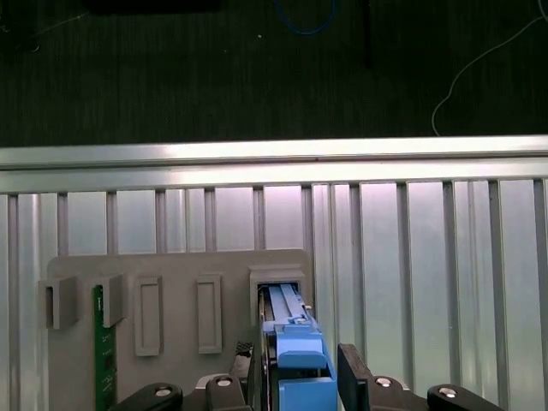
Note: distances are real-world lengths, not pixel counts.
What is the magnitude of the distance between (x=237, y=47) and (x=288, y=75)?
0.19 m

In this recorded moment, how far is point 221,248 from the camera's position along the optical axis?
0.902 feet

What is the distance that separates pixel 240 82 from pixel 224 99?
7.5cm

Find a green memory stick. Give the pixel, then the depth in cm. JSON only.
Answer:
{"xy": [104, 343], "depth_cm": 24.6}

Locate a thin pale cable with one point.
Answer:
(473, 62)

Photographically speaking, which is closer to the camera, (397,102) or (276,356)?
(276,356)

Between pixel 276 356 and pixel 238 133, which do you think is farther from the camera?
pixel 238 133

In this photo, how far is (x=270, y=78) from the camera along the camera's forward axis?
108.5 cm

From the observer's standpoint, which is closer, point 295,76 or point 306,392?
point 306,392

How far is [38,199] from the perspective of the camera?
0.884 feet

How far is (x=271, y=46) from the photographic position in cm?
108.9

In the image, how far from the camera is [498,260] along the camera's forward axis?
28.4 centimetres

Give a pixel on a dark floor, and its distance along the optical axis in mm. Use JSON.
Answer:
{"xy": [172, 77], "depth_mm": 1073}

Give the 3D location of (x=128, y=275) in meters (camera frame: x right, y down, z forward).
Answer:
(-0.113, 0.051, 0.261)

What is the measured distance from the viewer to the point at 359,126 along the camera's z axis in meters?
1.09

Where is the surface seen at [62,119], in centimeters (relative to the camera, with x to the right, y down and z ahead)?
(-66.9, -28.6, 106.0)

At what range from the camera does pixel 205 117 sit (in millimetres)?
1071

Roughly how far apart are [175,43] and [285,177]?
1000 millimetres

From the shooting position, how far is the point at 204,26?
1.08 metres

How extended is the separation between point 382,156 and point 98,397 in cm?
28.2
